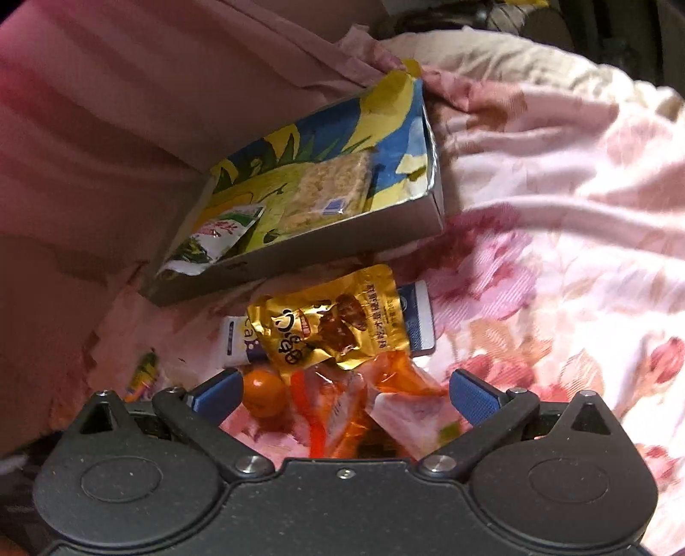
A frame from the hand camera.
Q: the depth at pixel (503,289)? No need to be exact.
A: 0.19 m
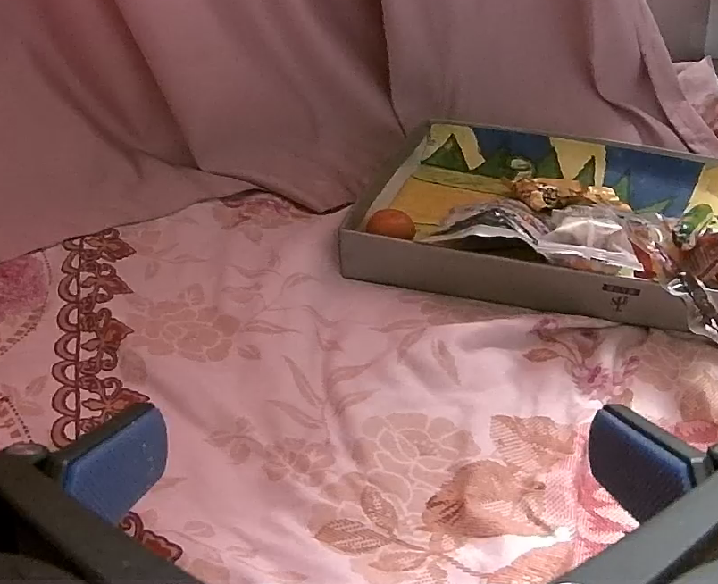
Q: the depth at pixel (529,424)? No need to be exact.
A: 0.33 m
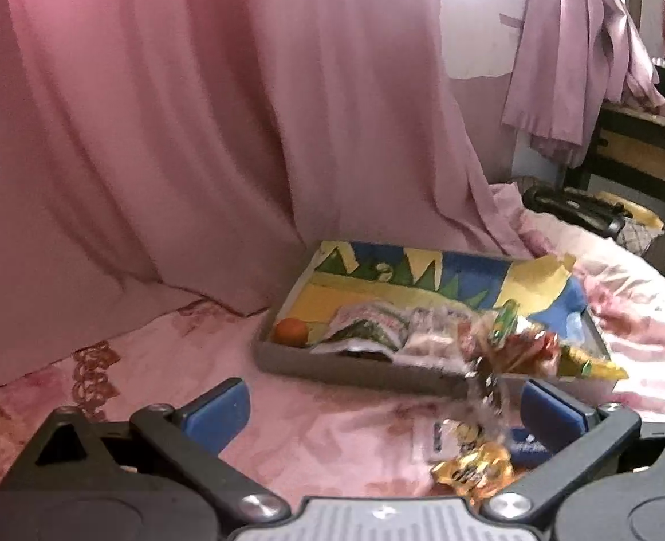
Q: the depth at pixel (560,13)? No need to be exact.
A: 0.67 m
